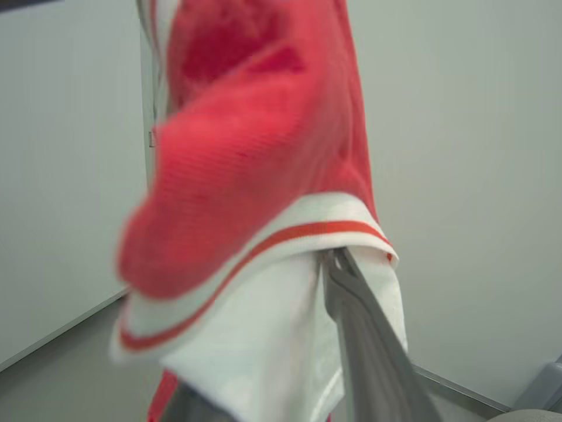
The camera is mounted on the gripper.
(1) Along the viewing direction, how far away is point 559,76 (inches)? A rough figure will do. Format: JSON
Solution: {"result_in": 15}
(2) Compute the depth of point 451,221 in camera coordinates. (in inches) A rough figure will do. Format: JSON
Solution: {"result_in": 21}
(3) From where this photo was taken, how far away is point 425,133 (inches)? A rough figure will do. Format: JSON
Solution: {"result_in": 20}
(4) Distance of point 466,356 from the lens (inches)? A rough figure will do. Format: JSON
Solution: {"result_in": 23}
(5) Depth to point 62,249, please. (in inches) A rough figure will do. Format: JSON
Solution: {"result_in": 22}
